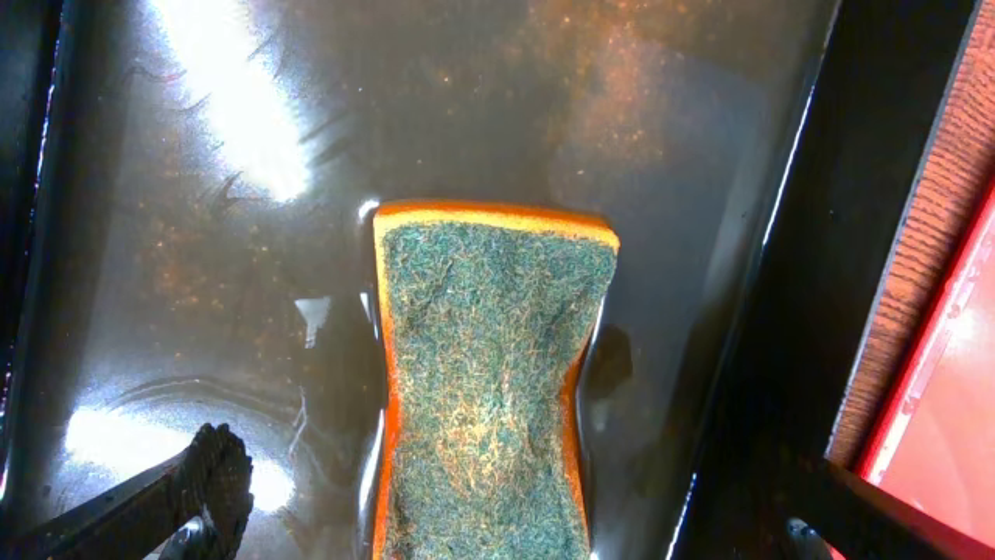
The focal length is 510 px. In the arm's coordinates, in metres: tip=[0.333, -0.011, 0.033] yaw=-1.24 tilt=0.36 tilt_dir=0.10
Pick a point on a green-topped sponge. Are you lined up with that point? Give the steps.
Green-topped sponge: pixel (485, 388)
Going straight down, the gripper lands at: (491, 418)
Gap right in the picture ~ -0.001 m
Gap up in the picture ~ 0.007 m
Picture right, in the arm's axes = (cos(yaw), sin(yaw)) = (cos(-1.24), sin(-1.24)) = (0.325, -0.946)
Picture up, in the arm's axes = (-sin(yaw), cos(yaw)) = (0.946, 0.325)
Move = gap right * picture right + gap up * picture up = -0.001 * (0.325, -0.946) + 0.007 * (0.946, 0.325) = (0.006, 0.003) m
Target = tip + move = (0.333, -0.011) + (0.006, 0.003) = (0.339, -0.008) m
Distance to move = sqrt(0.006**2 + 0.003**2) = 0.007 m
Lined up (within 0.02 m)? 0.007 < 0.02, so yes
